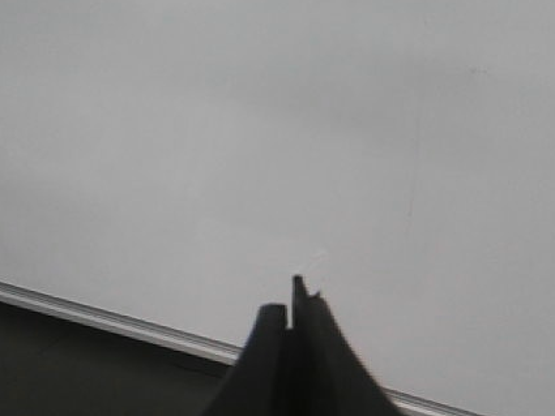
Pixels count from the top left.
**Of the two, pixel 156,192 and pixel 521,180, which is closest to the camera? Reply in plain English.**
Should be pixel 521,180.

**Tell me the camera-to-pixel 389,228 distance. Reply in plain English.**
I'd say 44.2 centimetres.

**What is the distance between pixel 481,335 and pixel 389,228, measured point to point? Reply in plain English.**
They're about 10.2 centimetres apart.

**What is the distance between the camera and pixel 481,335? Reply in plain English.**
Depth: 46.0 centimetres.

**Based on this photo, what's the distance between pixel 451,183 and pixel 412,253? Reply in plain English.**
Looks like 5.8 centimetres.

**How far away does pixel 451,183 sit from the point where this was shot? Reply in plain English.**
The camera is 41.9 centimetres from pixel 451,183.

